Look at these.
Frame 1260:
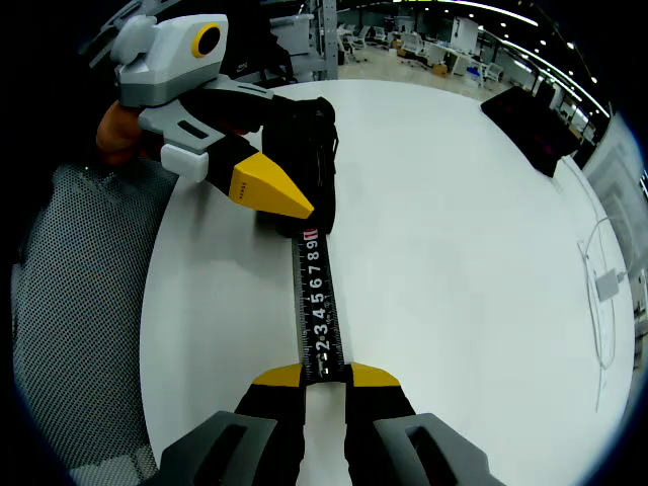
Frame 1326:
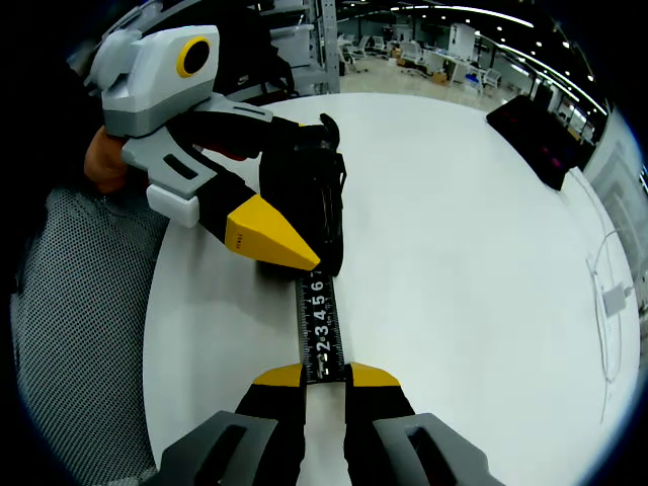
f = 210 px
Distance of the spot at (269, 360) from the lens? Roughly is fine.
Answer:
about 5 in
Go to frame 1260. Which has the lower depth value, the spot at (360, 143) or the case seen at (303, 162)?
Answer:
the case seen at (303, 162)
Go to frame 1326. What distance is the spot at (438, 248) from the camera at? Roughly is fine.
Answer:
about 6 in
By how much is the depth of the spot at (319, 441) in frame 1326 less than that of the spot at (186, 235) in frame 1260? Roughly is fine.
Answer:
3 in
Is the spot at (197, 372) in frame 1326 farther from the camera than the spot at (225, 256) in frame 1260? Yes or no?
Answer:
no
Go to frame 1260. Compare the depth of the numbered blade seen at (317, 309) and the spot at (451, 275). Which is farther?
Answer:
the spot at (451, 275)
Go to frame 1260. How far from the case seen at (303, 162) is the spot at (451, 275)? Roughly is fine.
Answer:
about 5 in
